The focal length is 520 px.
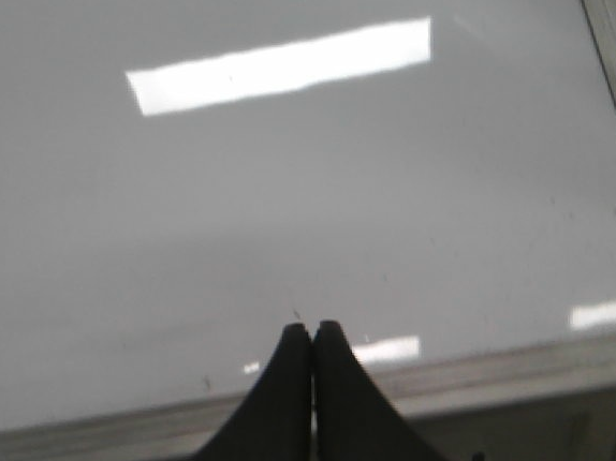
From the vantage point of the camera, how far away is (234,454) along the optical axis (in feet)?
0.23

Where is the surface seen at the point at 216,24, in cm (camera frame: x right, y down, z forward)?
(-3.9, -8.8, 22.3)

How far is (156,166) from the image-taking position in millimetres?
209

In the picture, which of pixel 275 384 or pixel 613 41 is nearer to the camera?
pixel 275 384

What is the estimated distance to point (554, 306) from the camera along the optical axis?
0.642ft

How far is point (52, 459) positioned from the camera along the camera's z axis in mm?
178

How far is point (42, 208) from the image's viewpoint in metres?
0.20

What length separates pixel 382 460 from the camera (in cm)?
6.6

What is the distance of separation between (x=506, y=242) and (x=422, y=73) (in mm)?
77

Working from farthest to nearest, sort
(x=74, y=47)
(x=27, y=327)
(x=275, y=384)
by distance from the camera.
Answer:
(x=74, y=47) → (x=27, y=327) → (x=275, y=384)

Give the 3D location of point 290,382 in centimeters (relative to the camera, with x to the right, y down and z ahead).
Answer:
(-0.3, 2.5, 8.7)

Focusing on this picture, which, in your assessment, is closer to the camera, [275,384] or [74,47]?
[275,384]

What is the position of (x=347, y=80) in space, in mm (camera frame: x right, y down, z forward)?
(16, -63, 219)

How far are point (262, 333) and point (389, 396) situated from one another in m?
0.05

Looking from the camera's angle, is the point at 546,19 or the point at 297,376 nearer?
the point at 297,376

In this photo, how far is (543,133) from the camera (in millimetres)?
213

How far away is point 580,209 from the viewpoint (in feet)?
0.68

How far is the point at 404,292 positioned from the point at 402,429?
4.87 inches

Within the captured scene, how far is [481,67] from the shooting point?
220mm

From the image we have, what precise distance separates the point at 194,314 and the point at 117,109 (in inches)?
3.54

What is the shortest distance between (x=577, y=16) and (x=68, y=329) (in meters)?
0.24

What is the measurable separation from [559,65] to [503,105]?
30mm

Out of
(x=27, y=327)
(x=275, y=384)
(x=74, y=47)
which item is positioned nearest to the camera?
(x=275, y=384)
